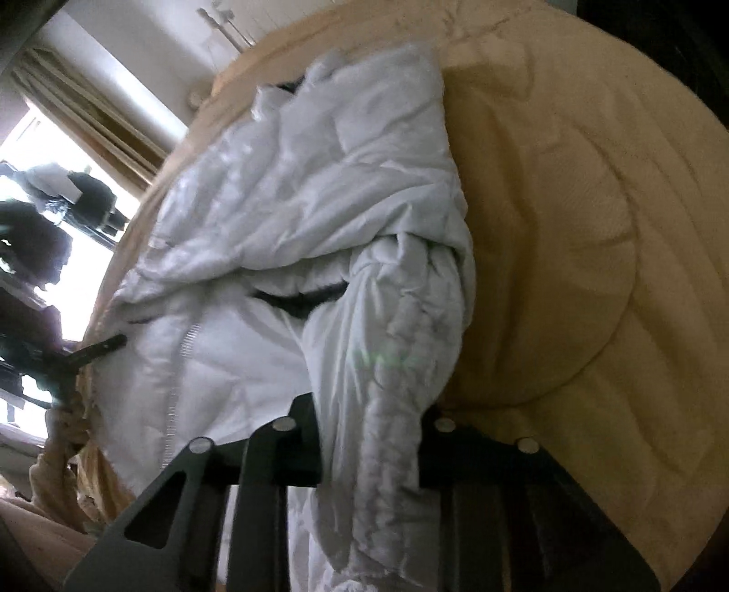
[request] depth of the surface at column 349, row 470
Options: 1.6 inches | 2.8 inches
[reply] 2.8 inches
[request] For this image, determine the depth of the surface at column 157, row 155.
Options: 23.6 inches | 49.0 inches
[reply] 49.0 inches
[request] How much farther into the scene does the surface at column 145, row 215 lie than the surface at column 564, row 413?
Options: 26.9 inches | 11.4 inches | 17.5 inches | 41.3 inches
[reply] 17.5 inches
[request] Find the distance between the surface at column 569, row 444 and the surface at column 349, row 470.
Options: 2.1 inches | 3.8 inches
[reply] 3.8 inches
[request] what depth is the surface at column 294, row 454 at
Options: 1.6 inches | 2.9 inches
[reply] 2.9 inches
